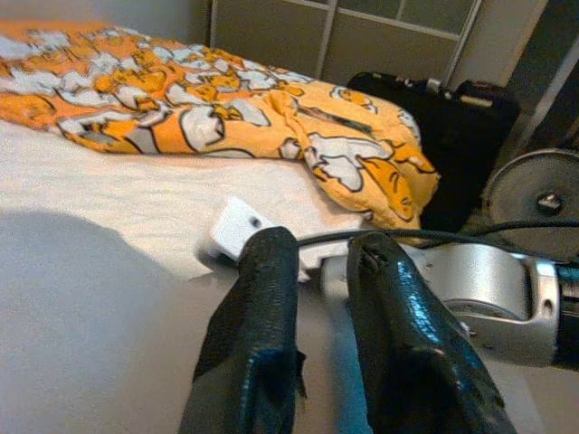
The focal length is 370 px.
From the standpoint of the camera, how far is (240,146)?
0.668 meters

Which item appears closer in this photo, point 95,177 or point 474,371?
point 474,371

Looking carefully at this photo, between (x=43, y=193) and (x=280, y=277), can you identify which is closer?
(x=280, y=277)

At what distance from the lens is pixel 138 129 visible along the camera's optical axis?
1.961 feet

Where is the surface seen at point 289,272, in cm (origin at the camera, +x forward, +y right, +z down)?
(7.7, -0.1, 1.1)

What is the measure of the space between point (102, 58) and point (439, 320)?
118.2cm

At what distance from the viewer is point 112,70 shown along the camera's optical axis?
36.68 inches

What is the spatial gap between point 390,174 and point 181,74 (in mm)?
670

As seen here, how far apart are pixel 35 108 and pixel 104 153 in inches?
7.72

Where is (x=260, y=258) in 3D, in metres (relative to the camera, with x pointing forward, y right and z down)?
(0.078, -0.007, 0.009)

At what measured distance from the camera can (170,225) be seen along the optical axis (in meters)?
0.484

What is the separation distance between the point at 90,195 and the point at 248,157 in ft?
0.909

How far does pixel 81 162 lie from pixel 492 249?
57.6 centimetres

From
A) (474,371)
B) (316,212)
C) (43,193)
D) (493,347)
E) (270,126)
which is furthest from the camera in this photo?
(270,126)

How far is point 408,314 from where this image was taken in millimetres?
64

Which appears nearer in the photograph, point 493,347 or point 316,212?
point 493,347

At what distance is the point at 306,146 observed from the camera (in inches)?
27.33

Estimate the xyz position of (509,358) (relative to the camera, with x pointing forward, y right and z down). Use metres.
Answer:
(0.188, 0.111, 0.072)

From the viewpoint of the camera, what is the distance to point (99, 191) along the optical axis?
51.4 centimetres

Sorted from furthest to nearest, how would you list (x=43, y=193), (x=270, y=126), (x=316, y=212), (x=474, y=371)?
(x=270, y=126)
(x=316, y=212)
(x=43, y=193)
(x=474, y=371)

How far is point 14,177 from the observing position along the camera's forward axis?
50.1 cm

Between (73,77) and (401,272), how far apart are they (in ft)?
3.226

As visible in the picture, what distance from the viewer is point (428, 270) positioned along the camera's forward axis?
0.658 feet
